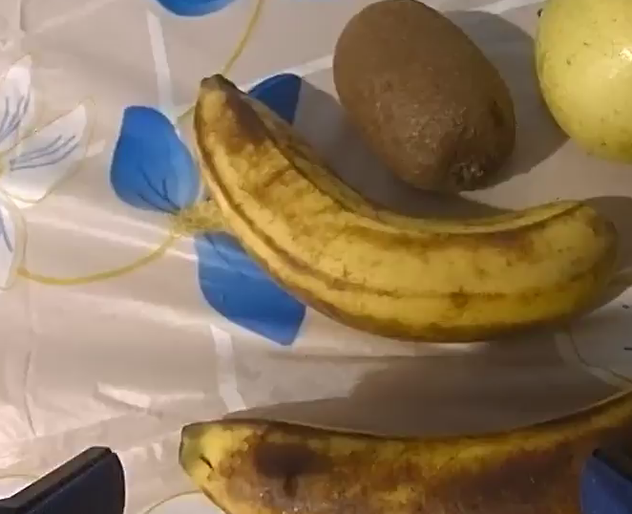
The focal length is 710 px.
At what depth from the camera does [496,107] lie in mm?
198

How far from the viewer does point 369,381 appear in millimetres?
204

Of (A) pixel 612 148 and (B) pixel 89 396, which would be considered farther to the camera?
(B) pixel 89 396

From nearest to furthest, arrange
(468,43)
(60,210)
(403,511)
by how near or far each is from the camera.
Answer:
(403,511) → (468,43) → (60,210)

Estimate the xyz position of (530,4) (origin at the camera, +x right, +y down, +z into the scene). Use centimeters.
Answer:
(7.9, -9.5, 24.8)

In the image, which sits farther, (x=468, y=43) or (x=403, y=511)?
(x=468, y=43)

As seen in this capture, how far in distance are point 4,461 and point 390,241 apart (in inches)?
5.95

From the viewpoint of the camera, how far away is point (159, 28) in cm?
28.5

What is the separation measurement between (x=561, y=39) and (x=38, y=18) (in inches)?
9.46

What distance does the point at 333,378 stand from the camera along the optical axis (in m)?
0.207

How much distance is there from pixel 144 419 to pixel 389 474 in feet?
0.285

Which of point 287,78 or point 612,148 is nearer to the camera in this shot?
point 612,148

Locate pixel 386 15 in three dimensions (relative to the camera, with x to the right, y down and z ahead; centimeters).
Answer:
(2.2, -7.6, 21.7)

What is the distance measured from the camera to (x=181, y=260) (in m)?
0.236

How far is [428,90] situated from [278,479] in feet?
0.374

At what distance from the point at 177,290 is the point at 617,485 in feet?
0.519

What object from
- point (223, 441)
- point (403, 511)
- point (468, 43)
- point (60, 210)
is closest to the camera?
point (403, 511)

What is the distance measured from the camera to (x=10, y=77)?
11.69 inches

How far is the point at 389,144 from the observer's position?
20.7 centimetres

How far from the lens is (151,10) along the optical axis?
29.1 centimetres

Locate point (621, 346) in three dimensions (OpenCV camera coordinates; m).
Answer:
(0.088, 0.025, 0.192)

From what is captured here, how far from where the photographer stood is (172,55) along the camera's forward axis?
10.89 inches

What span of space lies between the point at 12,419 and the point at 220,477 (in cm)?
9.1
